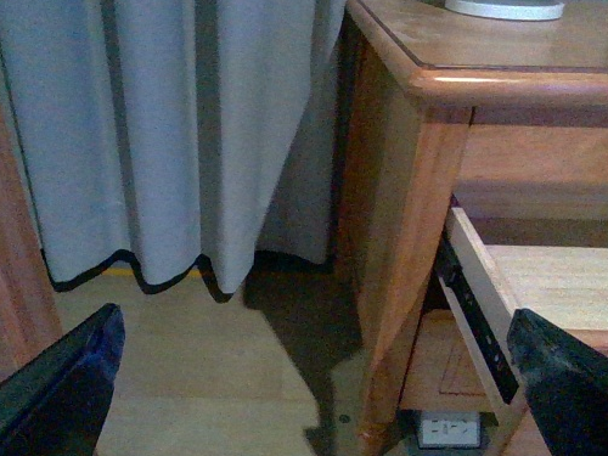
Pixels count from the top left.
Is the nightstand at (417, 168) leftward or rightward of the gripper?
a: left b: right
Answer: b
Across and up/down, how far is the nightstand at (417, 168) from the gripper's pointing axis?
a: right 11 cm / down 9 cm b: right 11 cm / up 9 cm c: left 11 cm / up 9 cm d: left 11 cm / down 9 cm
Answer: a
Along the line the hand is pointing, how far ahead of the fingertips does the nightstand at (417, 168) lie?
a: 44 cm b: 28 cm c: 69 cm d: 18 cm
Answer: b
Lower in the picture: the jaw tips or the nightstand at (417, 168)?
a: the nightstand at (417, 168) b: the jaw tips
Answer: b
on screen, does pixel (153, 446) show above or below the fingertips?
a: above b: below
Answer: b
